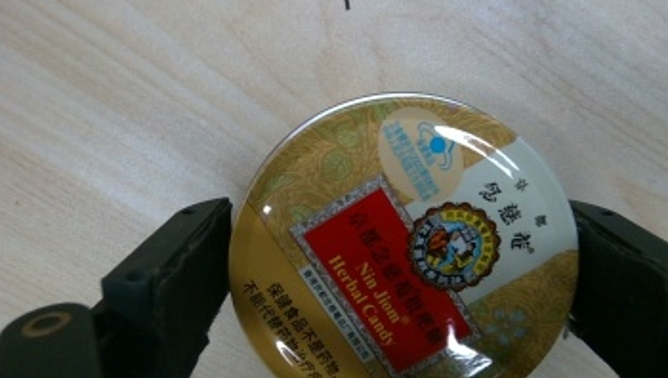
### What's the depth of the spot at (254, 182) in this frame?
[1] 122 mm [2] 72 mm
[2] 72 mm

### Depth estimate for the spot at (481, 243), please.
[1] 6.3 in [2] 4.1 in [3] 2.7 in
[3] 2.7 in

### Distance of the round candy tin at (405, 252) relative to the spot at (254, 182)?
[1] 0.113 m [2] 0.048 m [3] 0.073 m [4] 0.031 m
[4] 0.031 m

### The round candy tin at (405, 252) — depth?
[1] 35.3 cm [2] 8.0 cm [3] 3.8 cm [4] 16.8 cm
[2] 8.0 cm

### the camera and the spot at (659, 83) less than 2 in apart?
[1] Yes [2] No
[2] No

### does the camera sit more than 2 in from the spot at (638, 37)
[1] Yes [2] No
[1] Yes

